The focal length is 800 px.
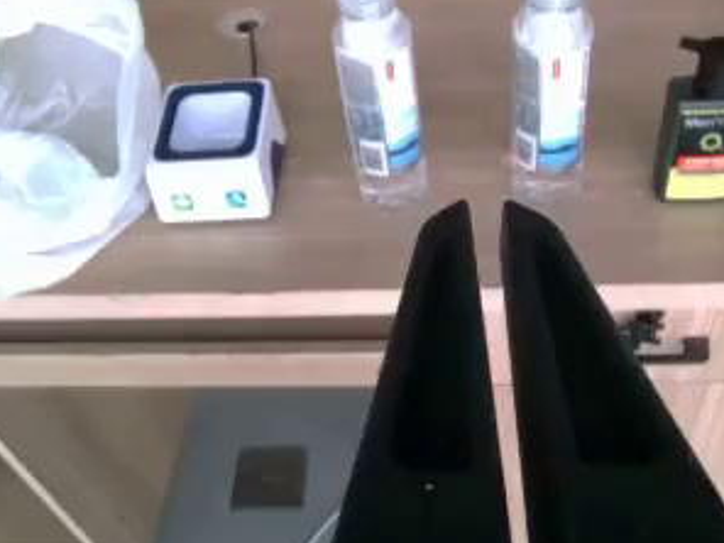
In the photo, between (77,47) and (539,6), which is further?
(77,47)

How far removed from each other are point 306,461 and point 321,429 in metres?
0.06

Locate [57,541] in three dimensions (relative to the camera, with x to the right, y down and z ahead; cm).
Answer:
(-42.4, 37.9, 114.4)

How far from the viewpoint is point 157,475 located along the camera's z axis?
125.7 centimetres

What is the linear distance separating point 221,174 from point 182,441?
0.78 meters

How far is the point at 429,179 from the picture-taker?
68.9cm

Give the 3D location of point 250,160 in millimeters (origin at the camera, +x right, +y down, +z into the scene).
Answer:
(-87, -89, 643)

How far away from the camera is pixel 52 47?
2.580 ft

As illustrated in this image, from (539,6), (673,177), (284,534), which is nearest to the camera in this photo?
(539,6)

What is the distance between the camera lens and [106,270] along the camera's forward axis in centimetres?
66.5

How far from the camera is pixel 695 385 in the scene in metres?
0.70

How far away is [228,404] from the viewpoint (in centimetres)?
135.2

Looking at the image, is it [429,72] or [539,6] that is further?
[429,72]

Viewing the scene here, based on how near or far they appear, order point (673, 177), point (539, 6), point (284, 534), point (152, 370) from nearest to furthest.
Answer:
point (539, 6), point (673, 177), point (152, 370), point (284, 534)

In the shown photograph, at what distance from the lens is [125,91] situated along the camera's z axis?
66.5 centimetres

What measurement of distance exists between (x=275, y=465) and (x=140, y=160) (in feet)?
2.39

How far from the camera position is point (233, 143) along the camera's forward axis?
66.1 cm

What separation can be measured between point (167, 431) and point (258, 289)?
0.73 m

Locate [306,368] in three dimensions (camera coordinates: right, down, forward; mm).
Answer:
(-48, 87, 719)

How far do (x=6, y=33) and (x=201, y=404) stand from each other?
29.72 inches

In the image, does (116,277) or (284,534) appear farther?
(284,534)

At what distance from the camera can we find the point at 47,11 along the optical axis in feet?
2.45

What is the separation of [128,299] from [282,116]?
0.774 ft
